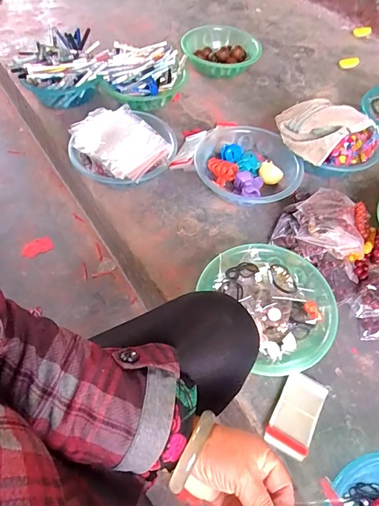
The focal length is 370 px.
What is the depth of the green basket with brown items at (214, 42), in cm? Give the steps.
Edges: (181, 49), (262, 49)
Physical size ≈ 24.7 cm
Size in pixels = 262 - 181 = 81 px
Depth = focal length · physical size / size in pixels = 370 · 24.7 / 81 = 112.8 cm
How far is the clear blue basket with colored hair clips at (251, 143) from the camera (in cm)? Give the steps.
Edges: (193, 165), (303, 165)
Physical size ≈ 25.5 cm
Size in pixels = 303 - 193 = 110 px
Depth = focal length · physical size / size in pixels = 370 · 25.5 / 110 = 85.8 cm
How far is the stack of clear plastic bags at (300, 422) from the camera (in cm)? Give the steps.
Edges: (313, 380), (281, 452)
Physical size ≈ 12.6 cm
Size in pixels = √((313 - 281)² + (452 - 380)²) = 79 px
Depth = focal length · physical size / size in pixels = 370 · 12.6 / 79 = 59.0 cm
